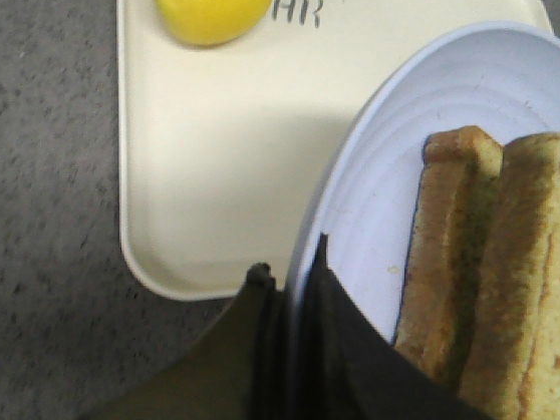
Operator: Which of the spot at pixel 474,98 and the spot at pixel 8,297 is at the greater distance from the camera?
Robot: Comparing the spot at pixel 474,98 with the spot at pixel 8,297, the object at greater depth is the spot at pixel 8,297.
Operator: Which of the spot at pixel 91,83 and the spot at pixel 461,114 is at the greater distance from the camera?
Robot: Comparing the spot at pixel 91,83 with the spot at pixel 461,114, the object at greater depth is the spot at pixel 91,83.
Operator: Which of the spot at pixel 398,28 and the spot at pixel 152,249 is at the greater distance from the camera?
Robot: Comparing the spot at pixel 398,28 with the spot at pixel 152,249, the object at greater depth is the spot at pixel 398,28.
